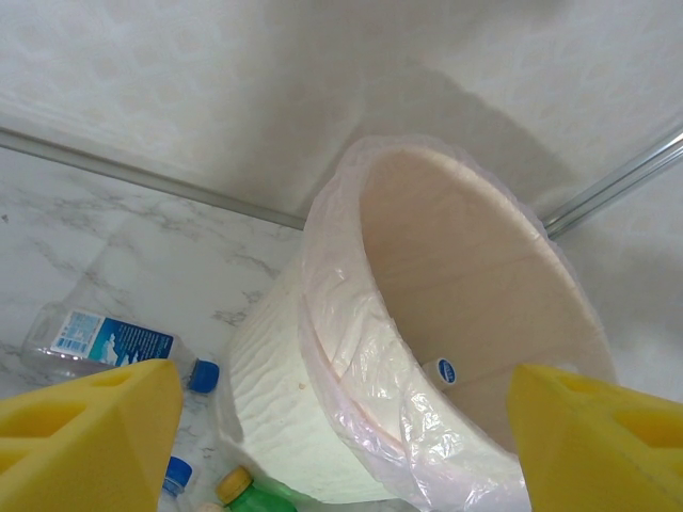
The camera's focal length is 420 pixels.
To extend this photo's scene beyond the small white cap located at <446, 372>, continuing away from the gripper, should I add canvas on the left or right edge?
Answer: right
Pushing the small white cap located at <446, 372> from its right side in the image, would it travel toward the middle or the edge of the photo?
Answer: the middle
